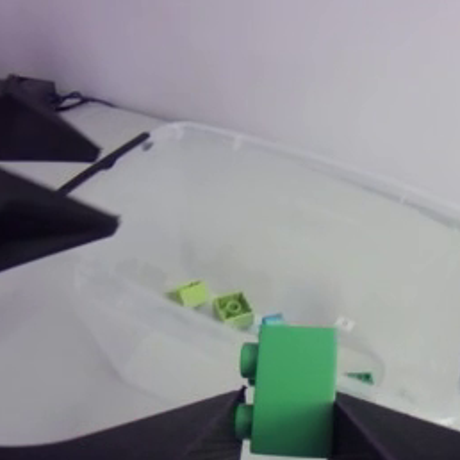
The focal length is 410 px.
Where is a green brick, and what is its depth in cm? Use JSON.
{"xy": [282, 423], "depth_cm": 9.5}
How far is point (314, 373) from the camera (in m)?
0.099
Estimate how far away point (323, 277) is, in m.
0.360
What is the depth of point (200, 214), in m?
0.372
